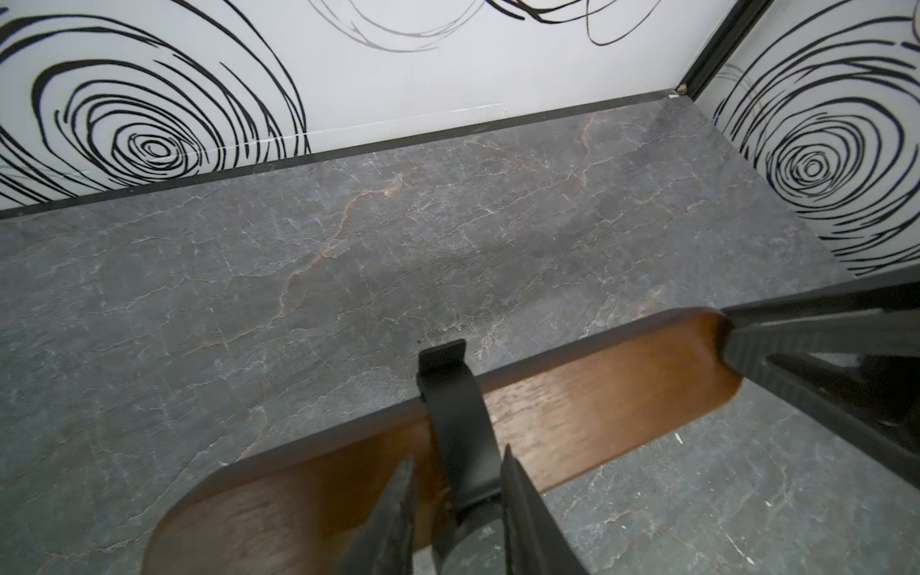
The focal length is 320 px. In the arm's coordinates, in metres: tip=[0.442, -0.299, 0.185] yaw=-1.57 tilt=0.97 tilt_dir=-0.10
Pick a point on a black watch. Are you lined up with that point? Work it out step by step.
Black watch: pixel (455, 413)
Spot straight below the gripper: (452, 472)
Gap right in the image ~ 0.001 m
Gap up in the image ~ 0.017 m
Image right, in the arm's axes = (cos(yaw), sin(yaw)) = (cos(-1.57), sin(-1.57)) = (0.001, -1.000)
Image up, in the arm's axes = (-sin(yaw), cos(yaw)) = (1.000, 0.001)
Move = gap right * image right + gap up * image up = 0.001 * (0.001, -1.000) + 0.017 * (1.000, 0.001) = (0.017, -0.001) m
Goal = tip + move = (0.442, -0.299) + (0.017, -0.001) = (0.459, -0.300) m
Distance to move = sqrt(0.017**2 + (-0.001)**2) = 0.017 m
Lined up (within 0.02 m)? 0.017 < 0.02, so yes
